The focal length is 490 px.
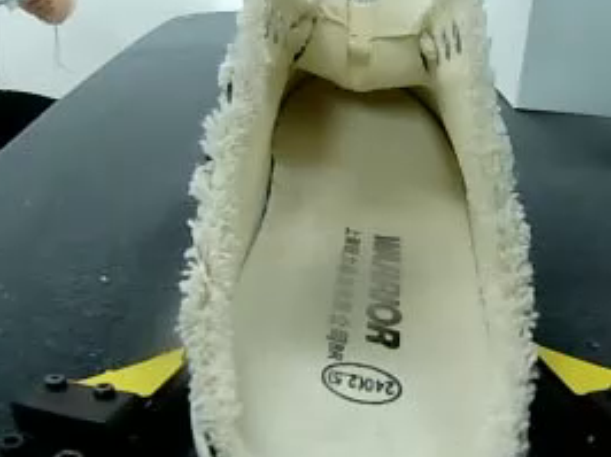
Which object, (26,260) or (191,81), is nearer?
(26,260)

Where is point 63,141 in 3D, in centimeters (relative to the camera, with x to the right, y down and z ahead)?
(-15.4, -5.1, 27.4)

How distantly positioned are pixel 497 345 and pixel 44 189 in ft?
0.74

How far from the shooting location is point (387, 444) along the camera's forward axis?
0.267 ft

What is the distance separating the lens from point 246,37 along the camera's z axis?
0.11m

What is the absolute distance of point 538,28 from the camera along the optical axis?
27.8cm

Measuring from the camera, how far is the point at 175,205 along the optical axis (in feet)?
0.69

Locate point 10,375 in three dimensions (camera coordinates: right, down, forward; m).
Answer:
(-0.095, 0.048, 0.129)

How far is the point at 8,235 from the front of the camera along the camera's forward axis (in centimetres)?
19.0

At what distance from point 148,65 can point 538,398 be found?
1.363 feet

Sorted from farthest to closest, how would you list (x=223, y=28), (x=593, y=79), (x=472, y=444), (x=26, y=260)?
(x=223, y=28) > (x=593, y=79) > (x=26, y=260) > (x=472, y=444)

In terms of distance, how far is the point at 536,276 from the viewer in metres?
0.17

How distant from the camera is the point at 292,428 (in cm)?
8.3

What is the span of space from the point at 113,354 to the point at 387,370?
8.7 centimetres

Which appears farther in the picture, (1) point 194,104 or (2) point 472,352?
(1) point 194,104

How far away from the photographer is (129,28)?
1292 mm

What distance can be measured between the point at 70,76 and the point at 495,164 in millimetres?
1583
